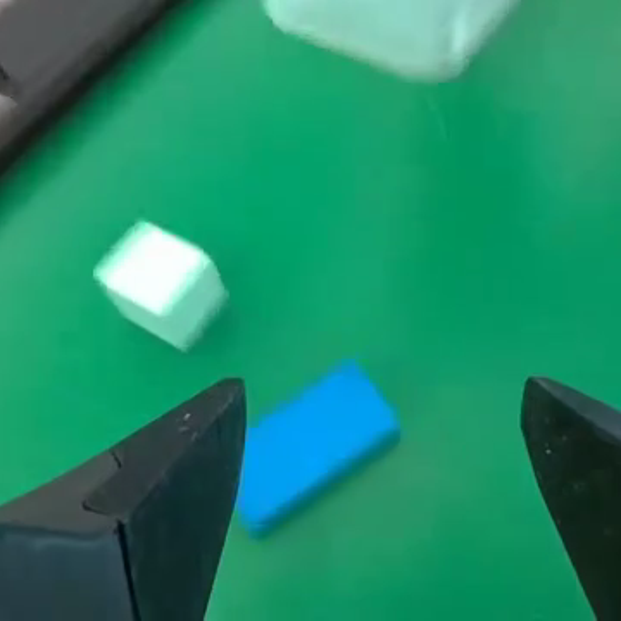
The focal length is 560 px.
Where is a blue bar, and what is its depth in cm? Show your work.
Location: (314, 444)
Edge pixels: (278, 408), (330, 483)
Apparent span = √((330 - 278)² + (483 - 408)²) = 91 px
Actual span ≈ 3.1 cm
Depth = focal length × actual span / apparent span = 560 × 3.1 / 91 = 19.1 cm
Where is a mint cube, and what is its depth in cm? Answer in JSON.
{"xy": [159, 283], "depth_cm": 19.8}
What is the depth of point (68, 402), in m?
0.21
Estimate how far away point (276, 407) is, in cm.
20.5
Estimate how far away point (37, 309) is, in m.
0.23
